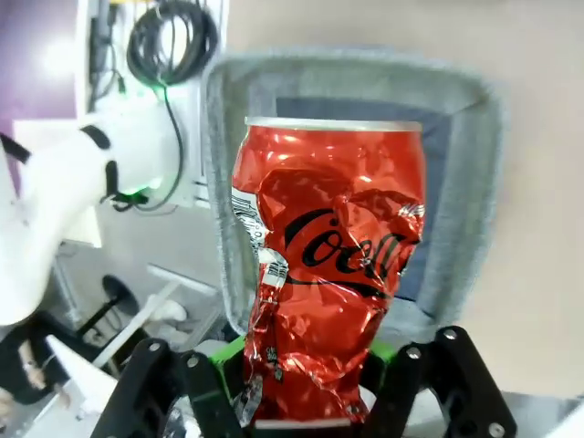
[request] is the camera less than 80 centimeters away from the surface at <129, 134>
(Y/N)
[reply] Y
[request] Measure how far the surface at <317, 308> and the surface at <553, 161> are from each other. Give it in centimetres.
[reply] approx. 28.2 centimeters
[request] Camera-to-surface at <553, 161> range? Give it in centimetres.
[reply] approx. 23.5 centimeters
